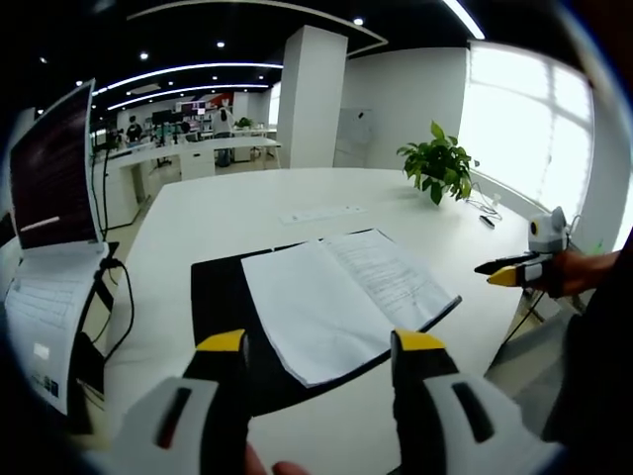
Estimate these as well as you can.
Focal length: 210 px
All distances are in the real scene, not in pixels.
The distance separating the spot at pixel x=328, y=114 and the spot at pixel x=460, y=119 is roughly 6.0 feet.
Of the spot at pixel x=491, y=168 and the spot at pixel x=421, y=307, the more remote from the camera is the spot at pixel x=491, y=168.
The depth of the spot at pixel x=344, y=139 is 11.4 feet.
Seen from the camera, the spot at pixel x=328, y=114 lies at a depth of 8.8 feet.
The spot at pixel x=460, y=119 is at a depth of 5.9 feet.
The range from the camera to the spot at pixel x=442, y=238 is 2.0 feet.
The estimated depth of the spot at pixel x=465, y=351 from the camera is 0.8 feet.
